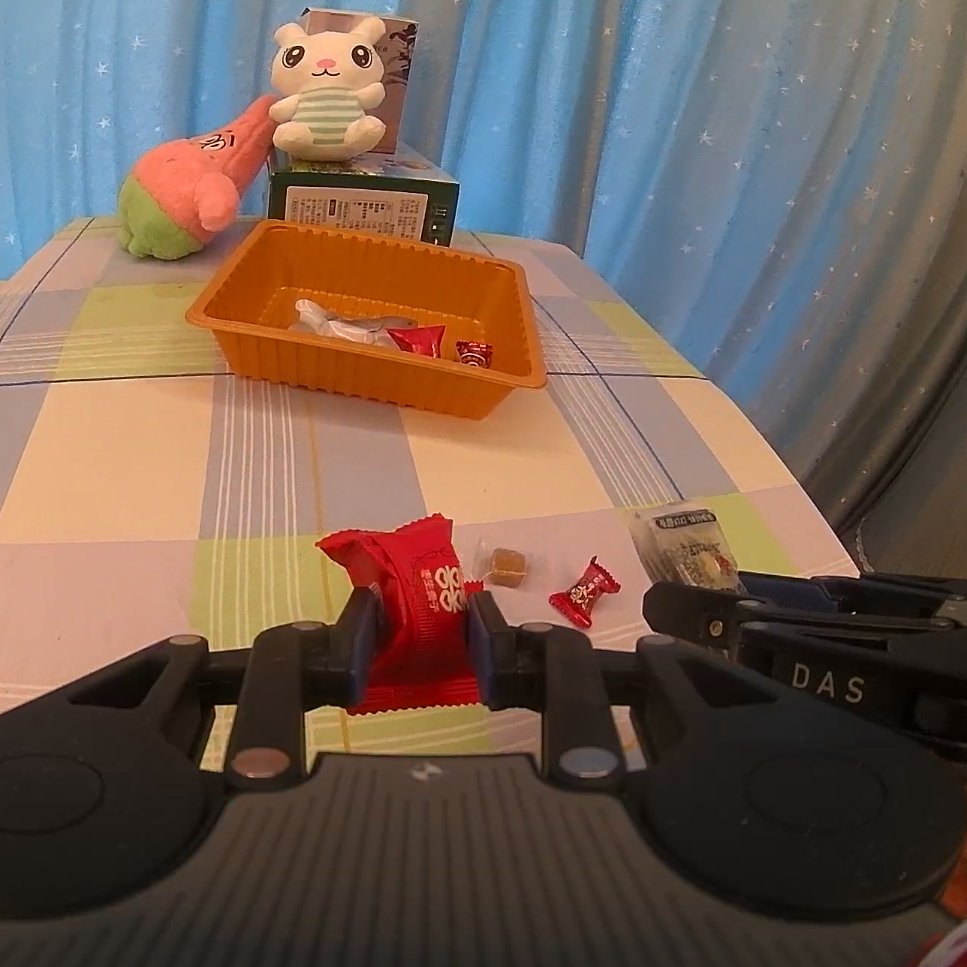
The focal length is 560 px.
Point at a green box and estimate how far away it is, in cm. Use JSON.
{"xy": [404, 196], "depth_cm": 55.1}
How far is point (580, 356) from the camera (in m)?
0.570
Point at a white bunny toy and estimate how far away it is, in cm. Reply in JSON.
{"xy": [325, 73], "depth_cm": 47.7}
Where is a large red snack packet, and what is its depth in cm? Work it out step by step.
Position in the image: (412, 568)
Opposite edges: (392, 532), (423, 706)
Size in pixels = sqrt((423 - 392)**2 + (706 - 532)**2) = 177 px
True size ~ 5.1 cm
Depth = focal length * true size / size in pixels = 560 * 5.1 / 177 = 16.1 cm
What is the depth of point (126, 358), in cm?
43.3
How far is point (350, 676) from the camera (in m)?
0.092
